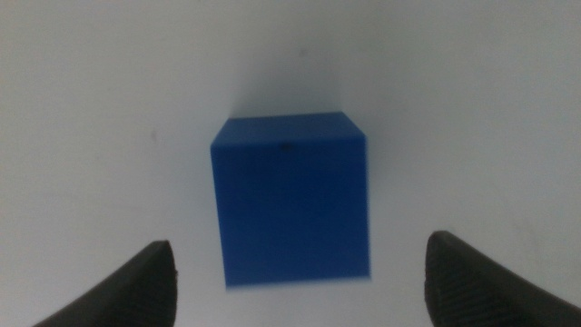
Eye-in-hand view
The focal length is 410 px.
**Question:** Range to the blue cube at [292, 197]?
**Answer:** Roughly 13 centimetres from the viewpoint.

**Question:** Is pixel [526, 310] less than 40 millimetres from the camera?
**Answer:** No.

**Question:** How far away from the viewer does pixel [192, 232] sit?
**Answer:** Looks like 19 centimetres.

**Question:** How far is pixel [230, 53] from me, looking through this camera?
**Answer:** The depth is 17 centimetres.

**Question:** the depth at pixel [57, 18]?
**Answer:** Its depth is about 17 centimetres.

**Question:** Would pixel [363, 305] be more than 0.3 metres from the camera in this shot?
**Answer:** No.

